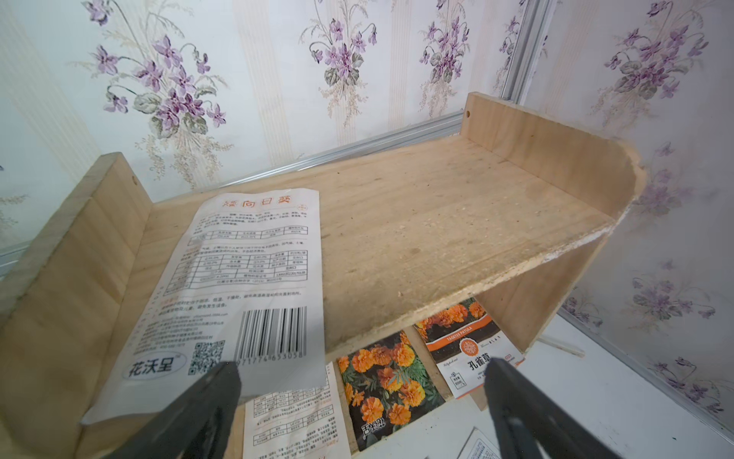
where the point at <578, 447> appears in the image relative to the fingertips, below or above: below
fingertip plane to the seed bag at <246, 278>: 76 mm
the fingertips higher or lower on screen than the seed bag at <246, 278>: lower
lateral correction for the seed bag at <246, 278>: left
